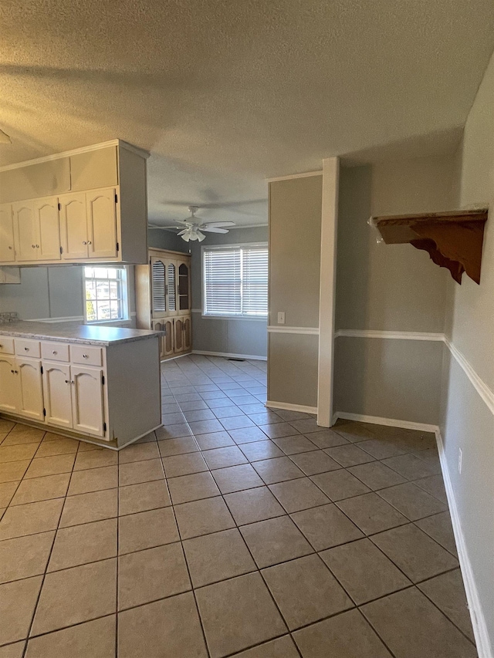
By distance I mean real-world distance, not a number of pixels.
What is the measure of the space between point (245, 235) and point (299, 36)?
4770 mm

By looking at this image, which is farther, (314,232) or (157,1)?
(314,232)

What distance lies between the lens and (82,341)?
2.82 meters

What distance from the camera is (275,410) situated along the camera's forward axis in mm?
3801

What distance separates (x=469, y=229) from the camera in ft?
5.34

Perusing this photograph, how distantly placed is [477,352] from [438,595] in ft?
3.63

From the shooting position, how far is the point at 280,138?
2.70m

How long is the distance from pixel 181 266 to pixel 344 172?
407 cm

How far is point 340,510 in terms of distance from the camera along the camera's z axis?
6.98 feet

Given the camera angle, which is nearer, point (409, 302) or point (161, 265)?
point (409, 302)

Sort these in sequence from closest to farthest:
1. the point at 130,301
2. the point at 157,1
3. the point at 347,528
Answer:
the point at 157,1, the point at 347,528, the point at 130,301

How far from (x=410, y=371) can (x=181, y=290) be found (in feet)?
15.4

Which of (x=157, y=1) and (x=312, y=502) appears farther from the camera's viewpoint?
(x=312, y=502)

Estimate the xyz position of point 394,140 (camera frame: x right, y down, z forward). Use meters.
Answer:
(1.15, -1.47, 2.71)

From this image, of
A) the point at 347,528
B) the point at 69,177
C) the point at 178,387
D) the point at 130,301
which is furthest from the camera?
the point at 130,301

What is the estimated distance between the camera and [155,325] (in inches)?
243

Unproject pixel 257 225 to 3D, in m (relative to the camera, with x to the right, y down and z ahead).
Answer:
(0.19, -1.85, 6.25)

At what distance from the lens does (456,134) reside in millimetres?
2588

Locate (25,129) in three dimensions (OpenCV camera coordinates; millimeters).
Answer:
(-1640, -1482, 2592)

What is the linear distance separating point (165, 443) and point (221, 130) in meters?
2.55

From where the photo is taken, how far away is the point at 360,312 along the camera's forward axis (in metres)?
3.41

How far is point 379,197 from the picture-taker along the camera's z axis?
10.6ft

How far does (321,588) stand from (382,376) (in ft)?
7.09
